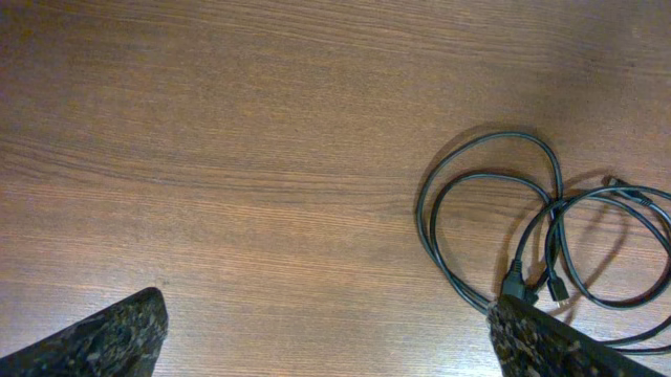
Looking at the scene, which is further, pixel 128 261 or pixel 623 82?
pixel 623 82

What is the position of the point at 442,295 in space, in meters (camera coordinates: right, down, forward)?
(0.109, 0.109, 0.348)

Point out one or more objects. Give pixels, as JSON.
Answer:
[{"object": "cables", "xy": [513, 284]}]

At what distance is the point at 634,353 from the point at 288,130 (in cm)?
43.0

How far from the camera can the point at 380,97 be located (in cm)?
35.6

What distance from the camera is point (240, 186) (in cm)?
34.3

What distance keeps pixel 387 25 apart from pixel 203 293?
0.335 metres

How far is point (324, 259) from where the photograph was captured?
344 mm

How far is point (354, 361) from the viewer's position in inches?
13.37

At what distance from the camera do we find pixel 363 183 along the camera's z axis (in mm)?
350

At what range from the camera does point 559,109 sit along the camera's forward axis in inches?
14.37

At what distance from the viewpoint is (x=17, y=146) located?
0.334 m

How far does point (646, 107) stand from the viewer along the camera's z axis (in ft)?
1.215

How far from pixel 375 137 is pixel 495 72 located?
0.149 metres

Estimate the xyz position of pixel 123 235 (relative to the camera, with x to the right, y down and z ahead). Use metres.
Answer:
(-0.211, 0.046, 0.335)

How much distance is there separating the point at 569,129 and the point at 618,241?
0.130 meters

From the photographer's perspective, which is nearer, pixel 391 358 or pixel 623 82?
pixel 391 358
